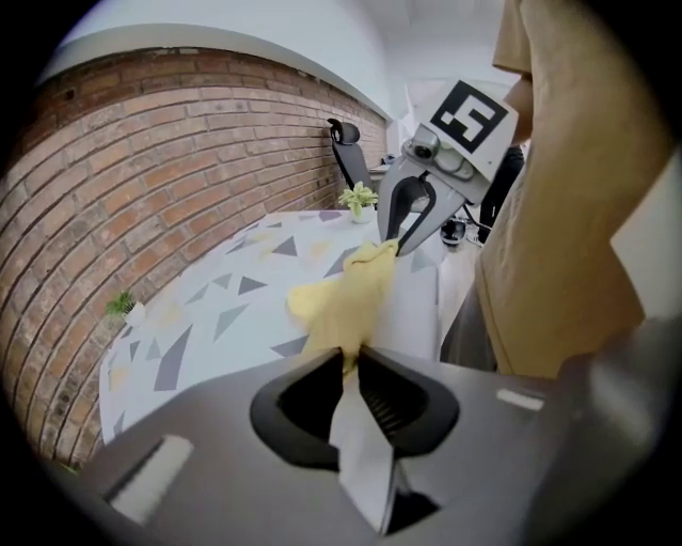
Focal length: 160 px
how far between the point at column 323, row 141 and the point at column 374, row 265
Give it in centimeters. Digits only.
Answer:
102.7
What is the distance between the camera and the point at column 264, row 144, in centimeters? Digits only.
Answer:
50.4
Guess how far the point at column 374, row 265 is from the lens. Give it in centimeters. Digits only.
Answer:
17.8
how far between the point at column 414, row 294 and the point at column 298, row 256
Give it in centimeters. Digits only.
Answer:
22.6
